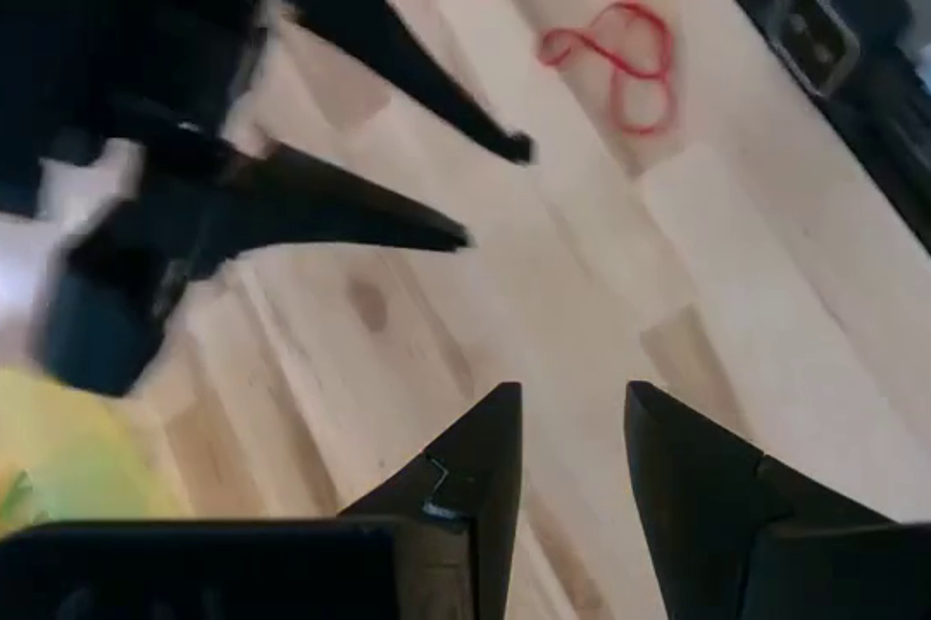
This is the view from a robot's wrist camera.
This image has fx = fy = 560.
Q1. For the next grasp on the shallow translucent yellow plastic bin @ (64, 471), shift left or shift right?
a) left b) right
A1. a

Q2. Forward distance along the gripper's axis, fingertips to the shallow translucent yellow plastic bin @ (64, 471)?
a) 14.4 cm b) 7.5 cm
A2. a

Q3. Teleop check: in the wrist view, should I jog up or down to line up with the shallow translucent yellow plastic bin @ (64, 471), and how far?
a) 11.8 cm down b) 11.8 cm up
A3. a

